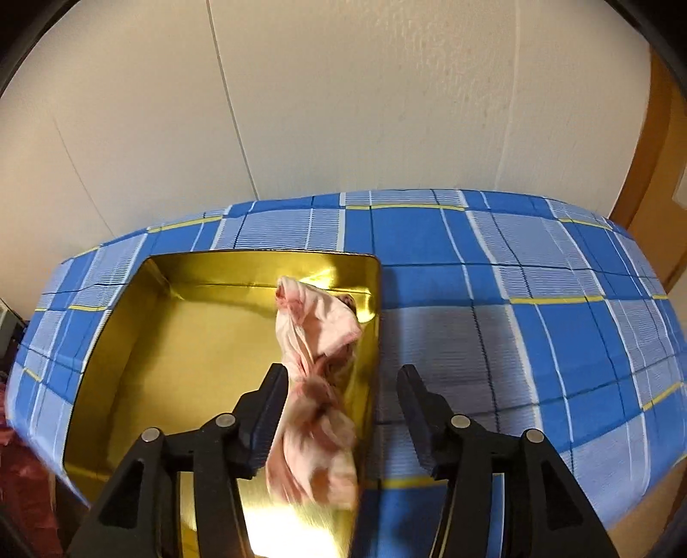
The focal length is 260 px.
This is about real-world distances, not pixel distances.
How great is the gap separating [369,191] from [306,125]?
5.23 inches

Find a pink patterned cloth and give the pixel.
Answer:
[317, 339]

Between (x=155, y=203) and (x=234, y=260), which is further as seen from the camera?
(x=155, y=203)

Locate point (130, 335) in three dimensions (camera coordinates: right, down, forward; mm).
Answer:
(-246, 42, 232)

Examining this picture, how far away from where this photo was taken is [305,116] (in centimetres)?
27.5

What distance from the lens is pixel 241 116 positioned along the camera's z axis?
0.27 metres

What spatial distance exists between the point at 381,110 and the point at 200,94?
24.0 centimetres

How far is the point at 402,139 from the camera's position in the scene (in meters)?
0.30

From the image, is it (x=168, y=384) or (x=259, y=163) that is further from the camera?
(x=259, y=163)

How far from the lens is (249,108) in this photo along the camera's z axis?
25.9cm

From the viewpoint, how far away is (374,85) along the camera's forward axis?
240mm

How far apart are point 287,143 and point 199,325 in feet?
0.83

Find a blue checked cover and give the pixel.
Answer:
(515, 300)

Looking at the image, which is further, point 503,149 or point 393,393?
point 503,149

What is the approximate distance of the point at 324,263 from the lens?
23.4 centimetres

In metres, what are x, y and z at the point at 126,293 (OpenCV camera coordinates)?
(-0.243, -0.006, 0.225)

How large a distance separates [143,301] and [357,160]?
13.04 inches

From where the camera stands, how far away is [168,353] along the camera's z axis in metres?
0.23

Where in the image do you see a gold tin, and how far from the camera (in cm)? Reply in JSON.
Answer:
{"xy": [171, 343], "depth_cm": 23.7}

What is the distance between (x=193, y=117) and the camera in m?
0.26
